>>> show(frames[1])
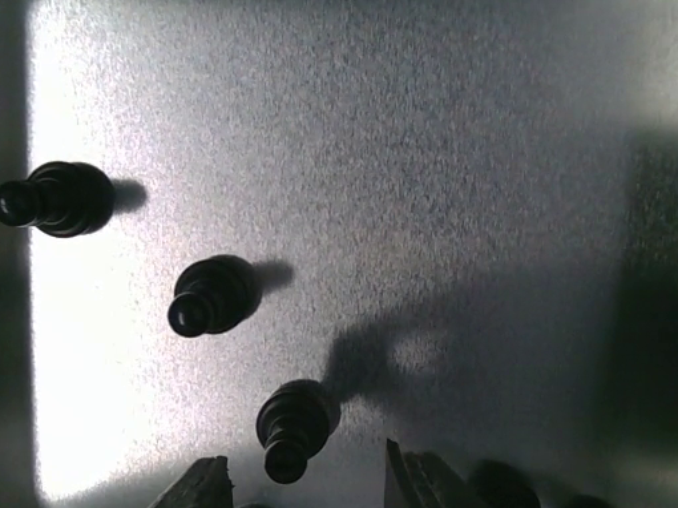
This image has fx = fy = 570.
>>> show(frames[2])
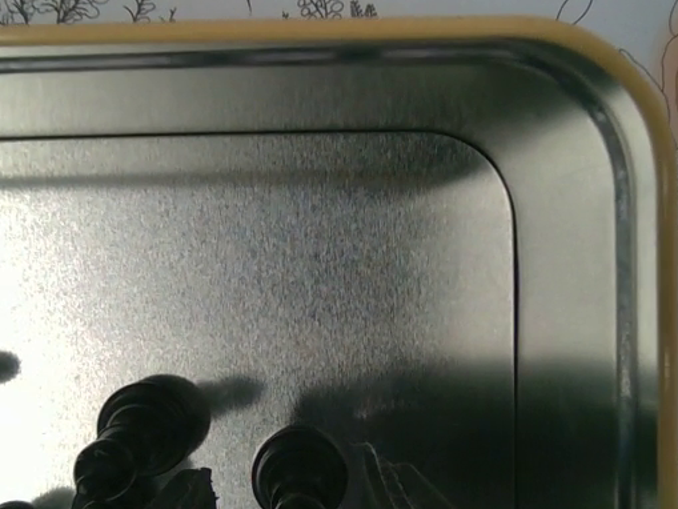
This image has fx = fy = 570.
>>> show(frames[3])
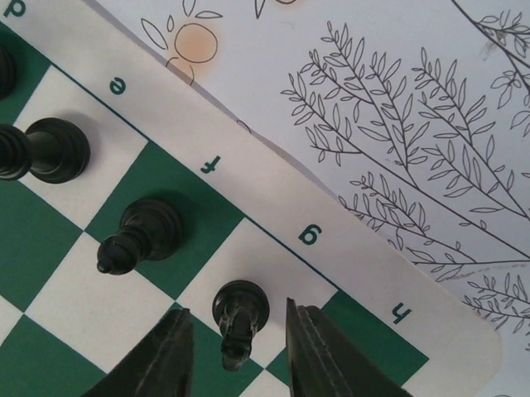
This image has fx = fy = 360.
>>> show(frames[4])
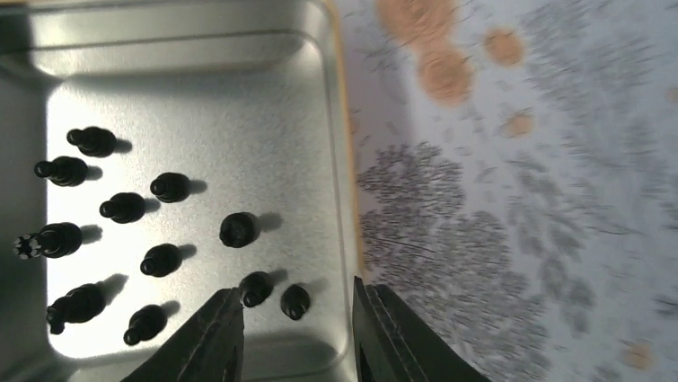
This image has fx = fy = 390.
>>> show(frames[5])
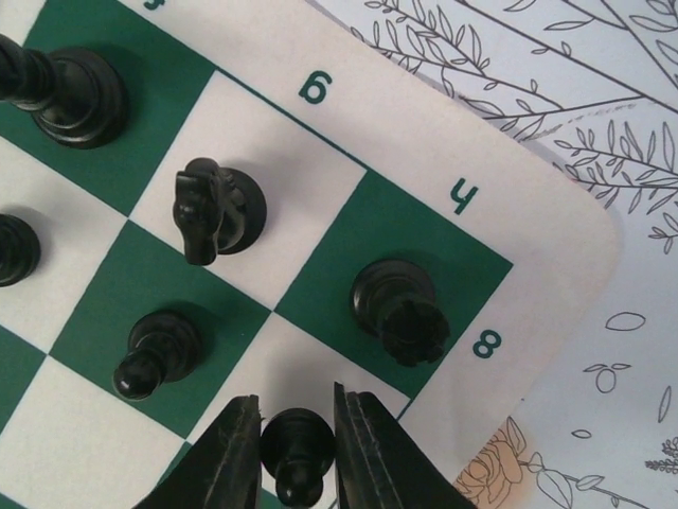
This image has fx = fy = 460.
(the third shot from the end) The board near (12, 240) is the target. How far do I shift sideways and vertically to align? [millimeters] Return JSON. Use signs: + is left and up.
{"left_mm": 78, "up_mm": 10}
